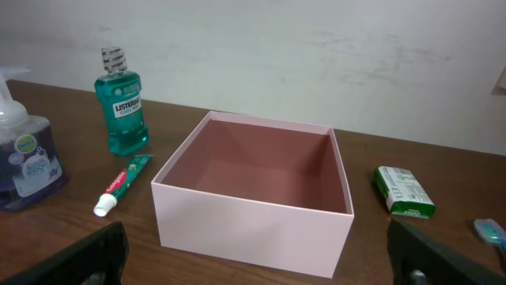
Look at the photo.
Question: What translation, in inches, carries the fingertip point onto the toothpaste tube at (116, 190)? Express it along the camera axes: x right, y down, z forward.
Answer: [-7.1, 1.2, 9.8]

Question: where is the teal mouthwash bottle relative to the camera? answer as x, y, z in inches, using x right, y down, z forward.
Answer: [-8.3, -3.4, 15.7]

